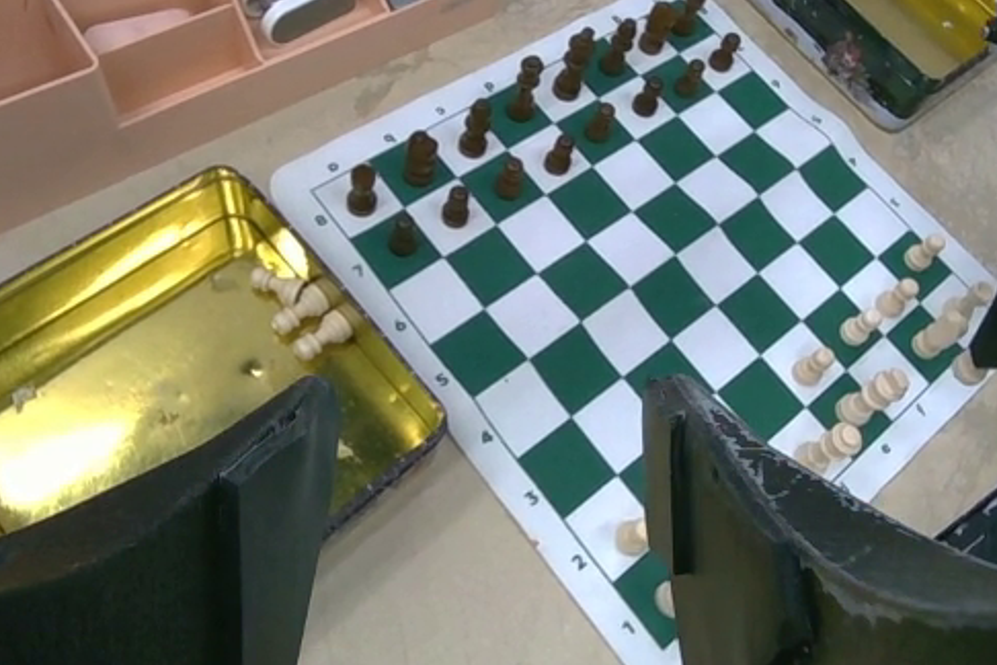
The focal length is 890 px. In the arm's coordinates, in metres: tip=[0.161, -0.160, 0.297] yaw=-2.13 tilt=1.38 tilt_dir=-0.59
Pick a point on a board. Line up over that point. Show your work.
Board: at (684, 259)
Where the gripper would land: (412, 631)
Error right in the image ≈ 0.139 m
Error up in the image ≈ 0.202 m
Image right, in the arm's axes = (cos(yaw), sin(yaw)) = (cos(-2.13), sin(-2.13)) = (-0.531, -0.848)
Image up, in the arm's axes = (-sin(yaw), cos(yaw)) = (0.848, -0.531)
Move = error right · image right + error up · image up = 0.139 · (-0.531, -0.848) + 0.202 · (0.848, -0.531) = (0.097, -0.225) m
Goal = tip + move = (0.161, -0.160) + (0.097, -0.225) = (0.258, -0.385) m
Length of the move = √(0.097² + (-0.225)²) = 0.245 m
Lined up already (within 0.02 m)? 0.245 ≥ 0.02, so no
